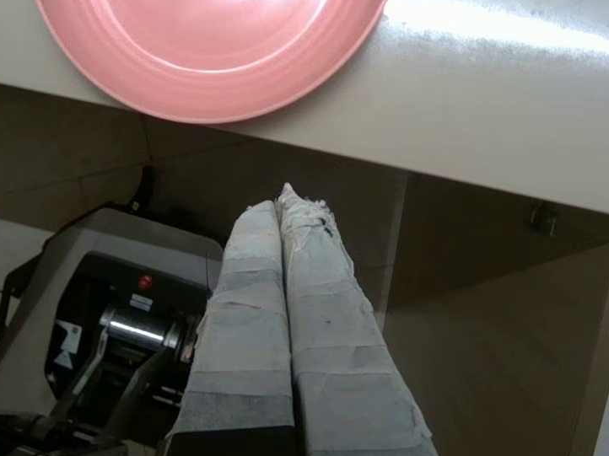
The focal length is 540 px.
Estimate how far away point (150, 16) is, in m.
0.299
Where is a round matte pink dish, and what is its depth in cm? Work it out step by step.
Pixel: (208, 26)
Opposite edges: (51, 31), (370, 31)
Size in pixels = 370 − 51 = 319 px
Physical size ≈ 16.8 cm
Depth = focal length × physical size / size in pixels = 540 × 16.8 / 319 = 28.4 cm
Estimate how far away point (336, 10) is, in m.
0.283
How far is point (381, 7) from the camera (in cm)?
26.4
